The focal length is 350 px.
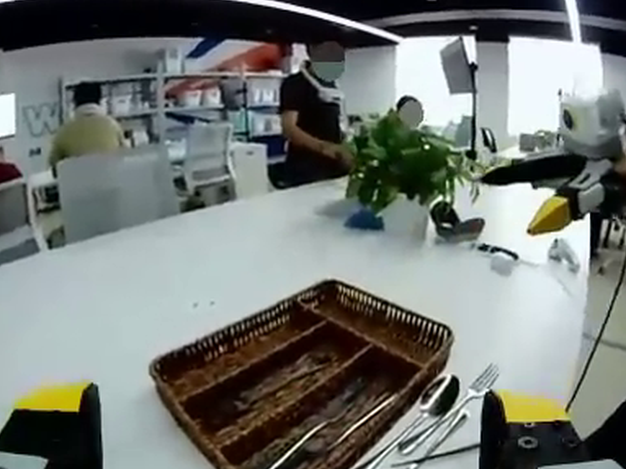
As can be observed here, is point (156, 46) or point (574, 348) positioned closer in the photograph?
point (574, 348)

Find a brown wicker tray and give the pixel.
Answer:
(216, 442)

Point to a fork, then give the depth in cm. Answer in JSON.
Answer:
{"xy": [481, 381], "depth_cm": 41.6}

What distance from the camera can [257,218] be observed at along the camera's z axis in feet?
3.61

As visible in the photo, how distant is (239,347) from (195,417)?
0.485ft

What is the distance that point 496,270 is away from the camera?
2.408 feet

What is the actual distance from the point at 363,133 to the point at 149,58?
479.3 centimetres

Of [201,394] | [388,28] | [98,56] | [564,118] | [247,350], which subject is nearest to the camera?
[564,118]

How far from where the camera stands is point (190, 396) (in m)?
0.35

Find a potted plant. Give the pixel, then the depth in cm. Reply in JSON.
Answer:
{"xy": [407, 164], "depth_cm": 81.5}

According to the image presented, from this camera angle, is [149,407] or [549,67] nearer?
[149,407]

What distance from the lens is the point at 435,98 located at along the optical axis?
4.93 meters

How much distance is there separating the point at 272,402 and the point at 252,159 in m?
2.98

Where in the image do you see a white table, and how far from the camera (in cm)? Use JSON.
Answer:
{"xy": [129, 291], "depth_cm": 62.4}

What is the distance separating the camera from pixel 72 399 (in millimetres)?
79

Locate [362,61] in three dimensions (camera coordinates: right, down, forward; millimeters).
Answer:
(943, -3201, 5780)

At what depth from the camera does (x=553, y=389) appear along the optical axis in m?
0.37

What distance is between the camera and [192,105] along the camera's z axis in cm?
457.0

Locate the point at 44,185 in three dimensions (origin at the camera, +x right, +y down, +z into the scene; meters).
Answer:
(-2.349, -0.415, 2.332)

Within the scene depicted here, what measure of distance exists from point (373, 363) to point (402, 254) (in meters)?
0.43

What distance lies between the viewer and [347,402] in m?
0.39
